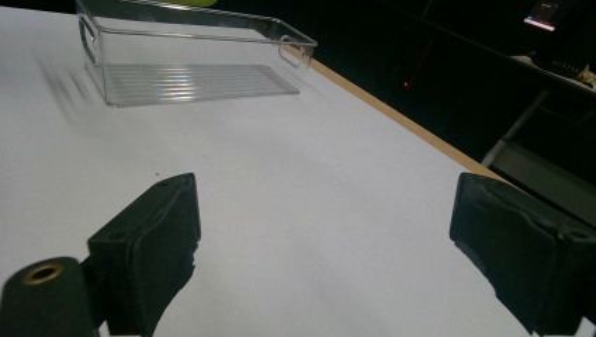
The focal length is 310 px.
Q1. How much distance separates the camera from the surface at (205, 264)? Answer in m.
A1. Approx. 0.192 metres

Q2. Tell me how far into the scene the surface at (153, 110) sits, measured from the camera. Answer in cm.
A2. Approx. 30.7 centimetres

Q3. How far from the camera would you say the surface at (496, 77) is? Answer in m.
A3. Approx. 1.463 metres

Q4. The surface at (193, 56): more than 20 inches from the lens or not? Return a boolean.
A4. False

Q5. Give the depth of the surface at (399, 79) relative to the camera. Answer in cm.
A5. Approx. 192.7 centimetres

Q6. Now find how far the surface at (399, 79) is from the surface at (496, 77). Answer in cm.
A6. Approx. 57.4 centimetres

